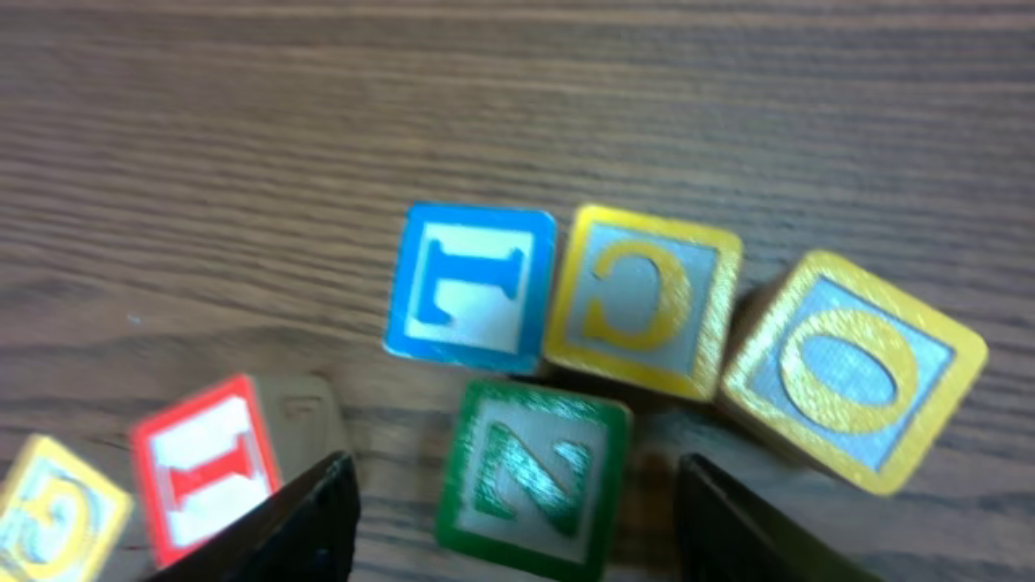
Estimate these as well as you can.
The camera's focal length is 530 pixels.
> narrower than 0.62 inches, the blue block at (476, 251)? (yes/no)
No.
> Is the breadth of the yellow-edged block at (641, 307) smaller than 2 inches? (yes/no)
Yes.
